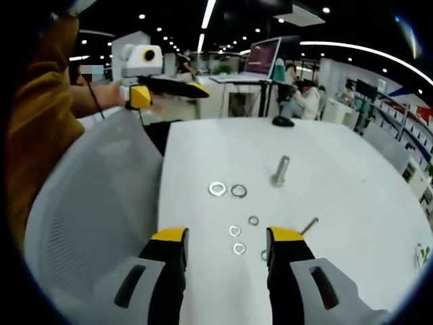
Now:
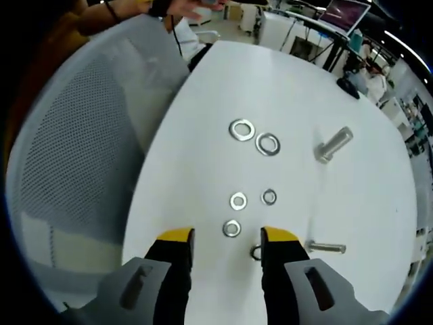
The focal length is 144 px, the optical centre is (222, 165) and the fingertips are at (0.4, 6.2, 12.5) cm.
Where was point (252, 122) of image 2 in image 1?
[221, 181]
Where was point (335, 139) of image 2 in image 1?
[280, 167]
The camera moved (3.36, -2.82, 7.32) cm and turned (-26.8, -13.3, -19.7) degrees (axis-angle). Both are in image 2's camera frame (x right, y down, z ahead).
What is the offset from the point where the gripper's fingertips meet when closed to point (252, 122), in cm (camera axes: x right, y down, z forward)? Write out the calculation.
Match in image 1: (221, 181)
Lens distortion: small
With the camera's turn undone = (221, 181) rotated by (26.8, 13.3, 19.7) degrees = (262, 117)
Shift in x = 262 − 252 = 10 px
Pixels from centre = 262 − 222 = 40 px
Depth = (focal length × move right − pixels from centre × move ahead) / shift = (144 × 3.36 − 40 × 7.32) / 10 = (483.84 − 292.8) / 10 = 191.04 / 10 = 19.1 cm
Right of the camera ≈ 4.1 cm
Down from the camera ≈ -6.0 cm
Offset = (right, down, depth) − fingertips = (4.1, -6.0, 19.1) − (0.4, 6.2, 12.5) = (3.7, -12.2, 6.6) cm
Between the fingers? no
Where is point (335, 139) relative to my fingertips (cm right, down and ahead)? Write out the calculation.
Match in image 1: (280, 167)
Lens distortion: too large to triangulate
Estimated depth ≈ 14.0 cm
Right of the camera ≈ 14.4 cm
Down from the camera ≈ -3.3 cm
Offset = (right, down, depth) − fingertips = (14.4, -3.3, 14.0) − (0.4, 6.2, 12.5) = (14.0, -9.5, 1.5) cm
Between the fingers? no
